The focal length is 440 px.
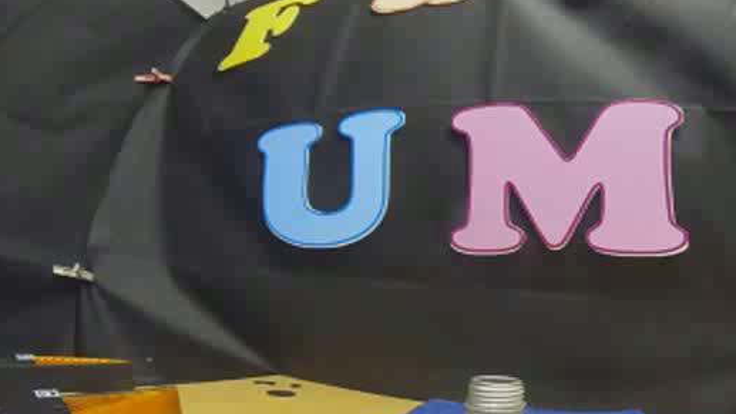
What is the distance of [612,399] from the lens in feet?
1.683

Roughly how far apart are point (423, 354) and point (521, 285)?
0.721ft

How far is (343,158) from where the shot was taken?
2.635ft

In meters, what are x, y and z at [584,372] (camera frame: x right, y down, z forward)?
(0.318, 0.278, 0.544)

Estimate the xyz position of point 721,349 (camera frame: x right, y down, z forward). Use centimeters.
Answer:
(50.1, 21.7, 43.2)

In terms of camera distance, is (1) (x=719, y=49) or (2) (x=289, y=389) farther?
(2) (x=289, y=389)

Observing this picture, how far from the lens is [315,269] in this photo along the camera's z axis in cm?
81.8

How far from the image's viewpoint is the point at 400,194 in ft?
2.416

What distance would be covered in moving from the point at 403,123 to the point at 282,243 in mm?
358

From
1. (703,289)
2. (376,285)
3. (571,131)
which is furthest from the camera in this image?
(376,285)

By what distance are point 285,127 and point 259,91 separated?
135mm

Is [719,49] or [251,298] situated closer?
[719,49]

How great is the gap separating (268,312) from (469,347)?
1.459 feet

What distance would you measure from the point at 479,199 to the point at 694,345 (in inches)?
16.58

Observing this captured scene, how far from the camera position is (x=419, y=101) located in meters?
0.742

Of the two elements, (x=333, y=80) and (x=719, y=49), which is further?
(x=333, y=80)

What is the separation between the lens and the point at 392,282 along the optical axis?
0.729 meters

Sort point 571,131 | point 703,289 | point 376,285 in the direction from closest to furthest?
point 703,289 < point 571,131 < point 376,285

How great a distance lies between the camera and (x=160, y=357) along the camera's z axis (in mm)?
828

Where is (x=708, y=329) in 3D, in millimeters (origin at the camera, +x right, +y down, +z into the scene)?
(479, 184, 449)

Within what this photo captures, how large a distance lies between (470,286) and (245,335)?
544mm

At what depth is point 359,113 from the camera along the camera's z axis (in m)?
0.805

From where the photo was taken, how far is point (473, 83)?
0.694 metres
